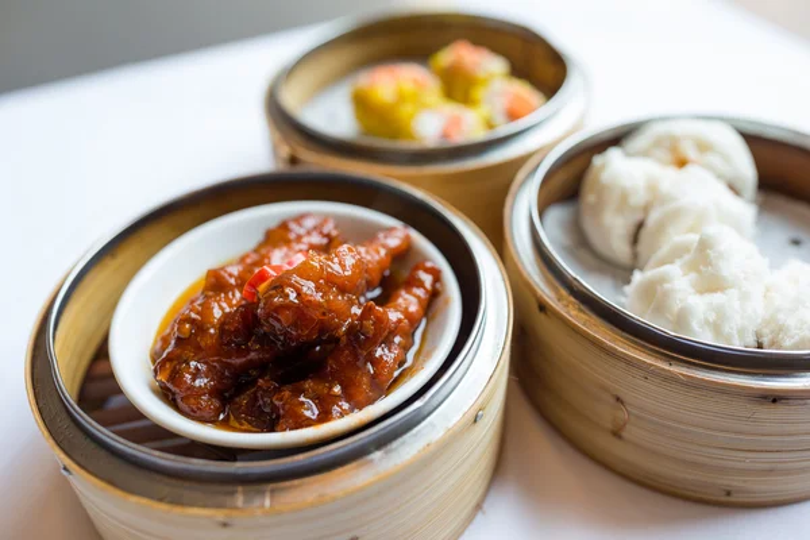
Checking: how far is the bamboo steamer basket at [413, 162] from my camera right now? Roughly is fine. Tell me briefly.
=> It's about 487 mm away.
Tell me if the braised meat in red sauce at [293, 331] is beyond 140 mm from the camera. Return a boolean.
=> True
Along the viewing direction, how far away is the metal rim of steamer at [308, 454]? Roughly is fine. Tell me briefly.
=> Close to 332 mm.
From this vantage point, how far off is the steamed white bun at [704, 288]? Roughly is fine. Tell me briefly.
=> Its depth is about 391 mm.
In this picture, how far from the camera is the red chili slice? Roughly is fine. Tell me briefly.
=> I'd say 377 mm.
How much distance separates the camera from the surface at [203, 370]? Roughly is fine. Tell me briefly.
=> Roughly 368 mm.
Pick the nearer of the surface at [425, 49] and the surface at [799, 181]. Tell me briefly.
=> The surface at [799, 181] is the nearer one.
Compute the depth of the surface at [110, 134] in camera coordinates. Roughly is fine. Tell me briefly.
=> 644 mm or so.
